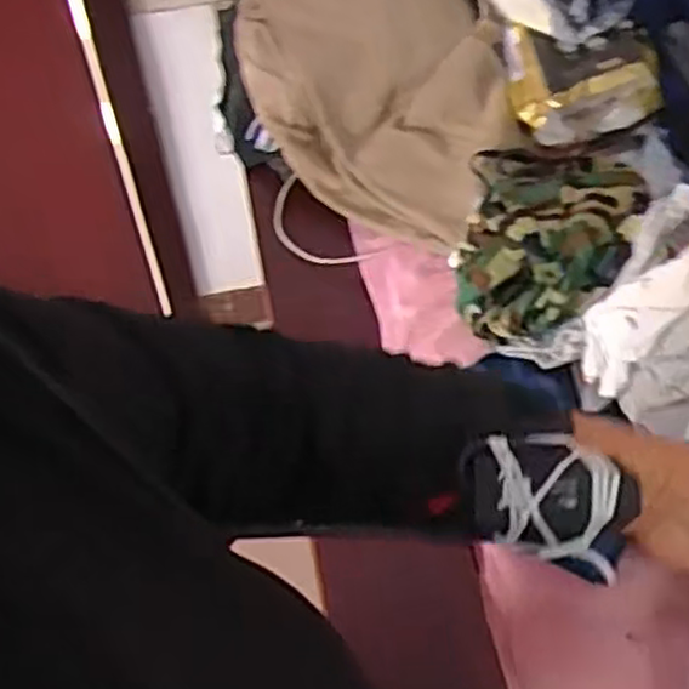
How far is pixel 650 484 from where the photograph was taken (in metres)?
0.428

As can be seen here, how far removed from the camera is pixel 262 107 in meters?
1.006

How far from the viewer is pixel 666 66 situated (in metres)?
0.965

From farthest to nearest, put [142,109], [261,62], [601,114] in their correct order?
1. [142,109]
2. [261,62]
3. [601,114]

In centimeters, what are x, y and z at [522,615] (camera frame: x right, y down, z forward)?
(13.6, 20.7, 70.8)

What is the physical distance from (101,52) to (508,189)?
2.684ft

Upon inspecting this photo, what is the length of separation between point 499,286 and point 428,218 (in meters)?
0.173

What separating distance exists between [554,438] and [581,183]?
0.441 m

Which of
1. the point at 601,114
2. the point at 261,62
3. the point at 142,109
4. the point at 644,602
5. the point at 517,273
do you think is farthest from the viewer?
the point at 142,109

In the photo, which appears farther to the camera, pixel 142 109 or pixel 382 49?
pixel 142 109

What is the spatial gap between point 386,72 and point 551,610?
1.979ft

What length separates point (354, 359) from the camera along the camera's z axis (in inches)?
16.57

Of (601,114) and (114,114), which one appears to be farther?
(114,114)

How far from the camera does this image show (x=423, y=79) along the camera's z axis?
100.4cm

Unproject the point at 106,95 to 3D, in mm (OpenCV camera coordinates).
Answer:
(-393, -412, 1466)

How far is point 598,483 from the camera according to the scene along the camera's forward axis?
0.385 metres

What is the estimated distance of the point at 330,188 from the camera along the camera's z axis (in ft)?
3.232

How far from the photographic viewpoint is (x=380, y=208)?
0.957 m

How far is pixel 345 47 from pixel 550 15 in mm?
224

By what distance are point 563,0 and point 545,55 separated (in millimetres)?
59

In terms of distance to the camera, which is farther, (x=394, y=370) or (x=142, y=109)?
(x=142, y=109)

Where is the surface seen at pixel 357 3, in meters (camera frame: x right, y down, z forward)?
(0.015, -0.389, 1.019)

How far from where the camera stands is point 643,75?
0.915m
